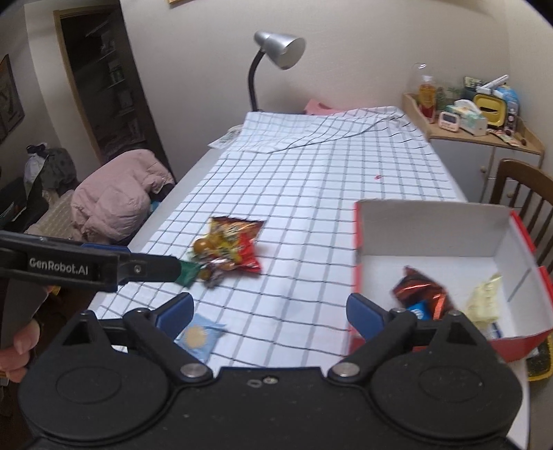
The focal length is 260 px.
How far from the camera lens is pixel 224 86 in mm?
1043

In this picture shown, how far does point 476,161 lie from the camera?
2.267ft

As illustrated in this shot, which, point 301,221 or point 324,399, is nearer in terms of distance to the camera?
point 324,399

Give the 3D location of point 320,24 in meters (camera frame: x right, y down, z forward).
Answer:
(0.201, -0.867, 0.777)

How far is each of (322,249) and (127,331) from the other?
39.3 centimetres

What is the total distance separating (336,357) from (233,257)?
226 mm

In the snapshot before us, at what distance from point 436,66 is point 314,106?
0.60 meters

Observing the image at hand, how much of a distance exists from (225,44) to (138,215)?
85.2 centimetres

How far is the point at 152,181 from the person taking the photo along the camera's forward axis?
1106 millimetres

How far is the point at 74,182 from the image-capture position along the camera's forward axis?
1.60 metres

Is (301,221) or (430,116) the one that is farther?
(430,116)

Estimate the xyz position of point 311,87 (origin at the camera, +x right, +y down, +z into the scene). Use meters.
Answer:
(0.176, -0.648, 0.984)

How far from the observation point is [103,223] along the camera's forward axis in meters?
0.94

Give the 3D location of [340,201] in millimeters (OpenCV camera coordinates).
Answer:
(148, -75, 541)

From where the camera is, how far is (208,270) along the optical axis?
16.36 inches

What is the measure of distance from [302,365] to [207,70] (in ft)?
4.00

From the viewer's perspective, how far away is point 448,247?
0.36m

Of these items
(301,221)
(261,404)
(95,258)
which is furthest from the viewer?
(301,221)

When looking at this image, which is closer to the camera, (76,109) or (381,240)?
(381,240)

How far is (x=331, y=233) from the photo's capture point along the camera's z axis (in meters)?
0.47

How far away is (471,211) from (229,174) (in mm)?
616

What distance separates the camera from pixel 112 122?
109.25 inches

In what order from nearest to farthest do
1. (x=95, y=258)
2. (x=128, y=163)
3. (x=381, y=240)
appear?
(x=95, y=258), (x=381, y=240), (x=128, y=163)
